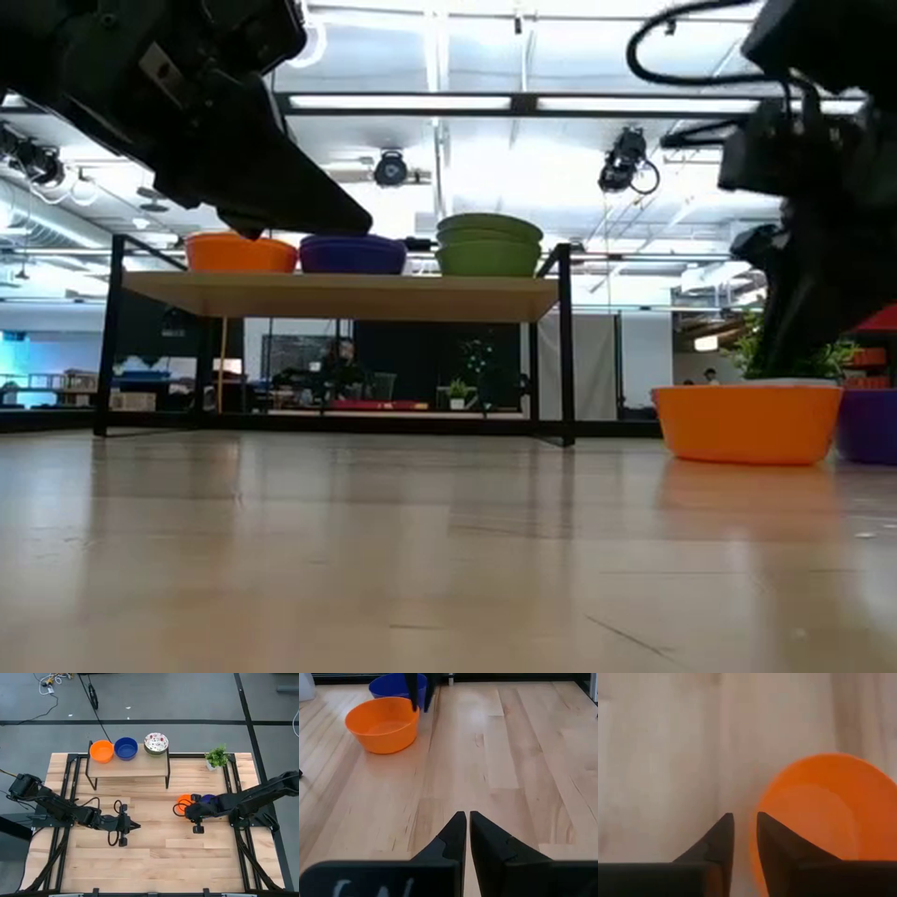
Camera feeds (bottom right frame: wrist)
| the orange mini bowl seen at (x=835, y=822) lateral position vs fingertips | right: 8 centimetres |
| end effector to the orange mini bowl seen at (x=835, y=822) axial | 5 centimetres |
